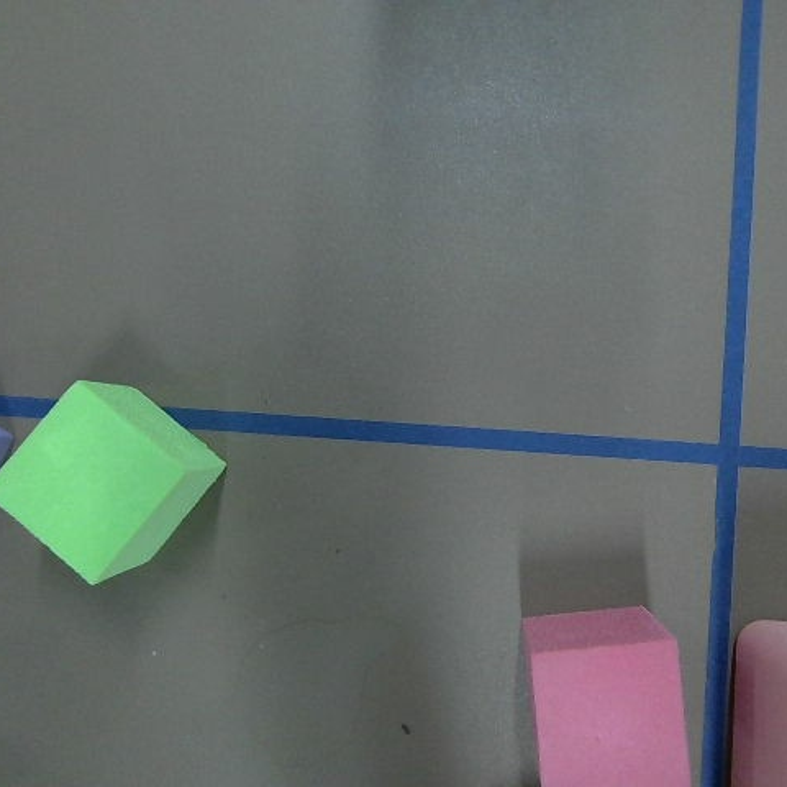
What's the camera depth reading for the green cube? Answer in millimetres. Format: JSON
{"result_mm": 312}
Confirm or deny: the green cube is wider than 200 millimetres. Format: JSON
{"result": false}
